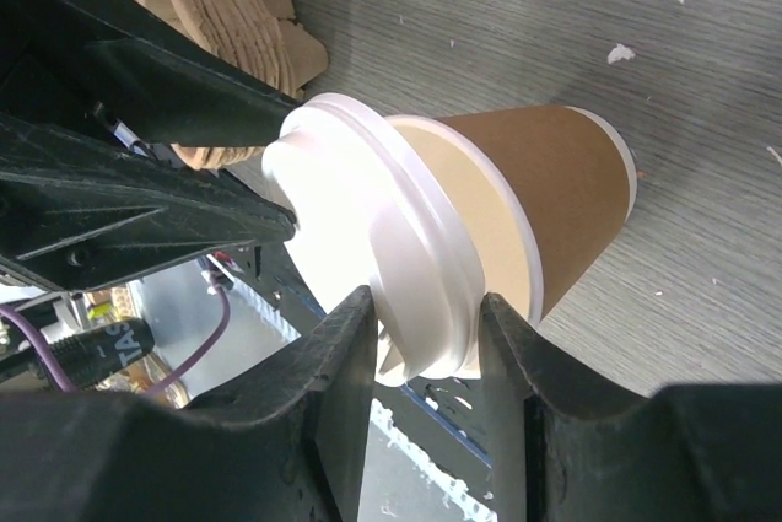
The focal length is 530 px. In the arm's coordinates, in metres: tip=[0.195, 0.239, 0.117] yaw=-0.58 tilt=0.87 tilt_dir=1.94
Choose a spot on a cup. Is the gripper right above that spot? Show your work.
Cup: at (544, 195)
Going straight down, the gripper lands at: (607, 202)
Gap right in the picture ≈ 0.014 m (as if seen from straight overhead; perspective puts the point's pixel left of the landing spot)
Gap up in the picture ≈ 0.025 m
Picture right, in the arm's axes = (cos(yaw), sin(yaw)) = (cos(-0.58), sin(-0.58)) = (0.836, -0.548)
Picture up, in the arm's axes = (-sin(yaw), cos(yaw)) = (0.548, 0.836)
Move = gap right * picture right + gap up * picture up = 0.014 * (0.836, -0.548) + 0.025 * (0.548, 0.836) = (0.025, 0.013) m
New position = tip + move = (0.195, 0.239) + (0.025, 0.013) = (0.220, 0.252) m
Length of the move = sqrt(0.025^2 + 0.013^2) = 0.028 m
Lined up (within 0.02 m)? 0.028 >= 0.02, so no
